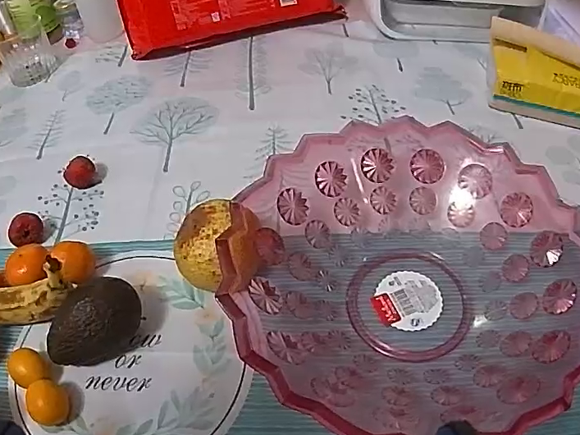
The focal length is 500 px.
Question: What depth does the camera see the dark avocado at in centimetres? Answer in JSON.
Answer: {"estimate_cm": 35.2}

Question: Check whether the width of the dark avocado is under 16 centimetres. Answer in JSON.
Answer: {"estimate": true}

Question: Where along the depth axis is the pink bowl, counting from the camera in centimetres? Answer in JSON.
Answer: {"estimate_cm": 37.2}

